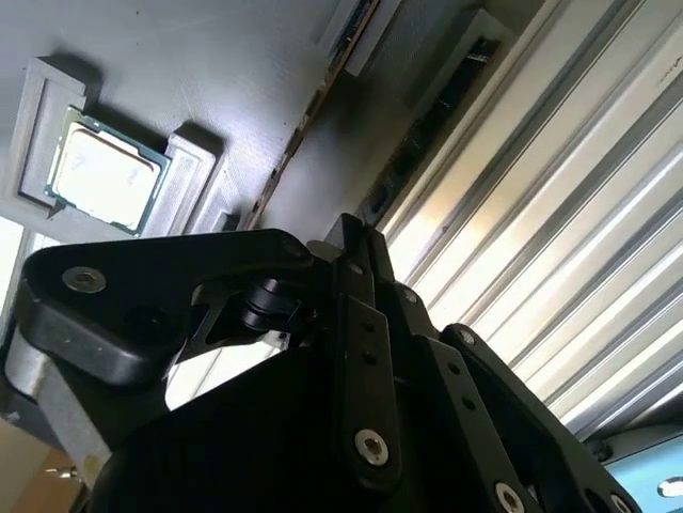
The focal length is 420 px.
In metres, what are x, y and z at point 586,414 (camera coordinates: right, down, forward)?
(0.147, 0.094, 0.249)

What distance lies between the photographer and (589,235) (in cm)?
19.1

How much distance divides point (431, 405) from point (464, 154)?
0.118 meters

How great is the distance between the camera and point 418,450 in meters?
0.074

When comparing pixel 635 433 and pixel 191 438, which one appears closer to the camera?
pixel 191 438

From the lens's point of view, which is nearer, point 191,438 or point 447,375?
point 191,438

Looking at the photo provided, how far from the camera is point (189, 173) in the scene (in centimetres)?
15.5

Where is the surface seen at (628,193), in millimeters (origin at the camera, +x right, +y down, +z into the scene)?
(125, -27, 182)

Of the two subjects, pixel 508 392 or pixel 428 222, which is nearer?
pixel 508 392

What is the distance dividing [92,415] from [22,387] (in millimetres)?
20

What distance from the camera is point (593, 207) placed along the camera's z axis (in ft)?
0.605

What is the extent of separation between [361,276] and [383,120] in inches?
2.86

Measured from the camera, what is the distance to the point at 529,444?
87 millimetres

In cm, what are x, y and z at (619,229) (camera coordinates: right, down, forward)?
(12.7, -1.2, 19.0)

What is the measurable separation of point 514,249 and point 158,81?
162 mm

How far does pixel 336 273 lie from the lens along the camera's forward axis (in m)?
0.107

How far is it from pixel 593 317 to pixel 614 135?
0.309ft

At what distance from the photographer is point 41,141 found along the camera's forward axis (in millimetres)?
148

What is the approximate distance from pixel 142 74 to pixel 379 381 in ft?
0.439

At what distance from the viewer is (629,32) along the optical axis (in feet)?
0.497

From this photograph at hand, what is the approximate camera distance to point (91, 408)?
0.205ft

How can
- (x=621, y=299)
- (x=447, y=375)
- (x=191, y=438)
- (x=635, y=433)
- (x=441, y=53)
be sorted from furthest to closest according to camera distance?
1. (x=635, y=433)
2. (x=621, y=299)
3. (x=441, y=53)
4. (x=447, y=375)
5. (x=191, y=438)

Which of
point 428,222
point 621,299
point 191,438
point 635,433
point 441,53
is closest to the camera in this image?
point 191,438
